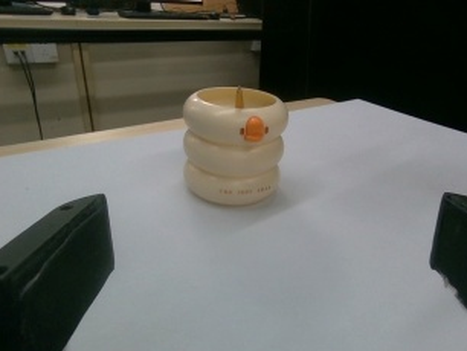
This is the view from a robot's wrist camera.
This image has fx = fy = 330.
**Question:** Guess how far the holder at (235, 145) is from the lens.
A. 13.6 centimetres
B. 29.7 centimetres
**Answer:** B

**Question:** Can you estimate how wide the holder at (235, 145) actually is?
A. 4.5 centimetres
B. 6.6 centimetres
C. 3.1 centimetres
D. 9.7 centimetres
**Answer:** D

